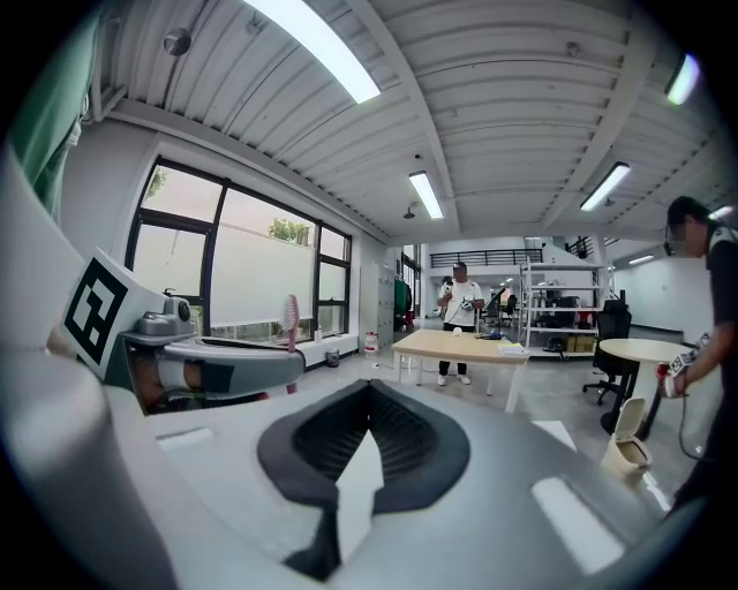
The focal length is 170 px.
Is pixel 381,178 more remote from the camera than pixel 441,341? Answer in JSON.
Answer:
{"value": true}
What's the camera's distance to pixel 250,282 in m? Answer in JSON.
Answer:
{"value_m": 2.05}
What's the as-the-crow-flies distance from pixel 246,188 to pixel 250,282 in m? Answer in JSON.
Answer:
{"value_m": 1.28}
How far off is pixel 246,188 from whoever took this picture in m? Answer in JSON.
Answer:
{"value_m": 1.80}
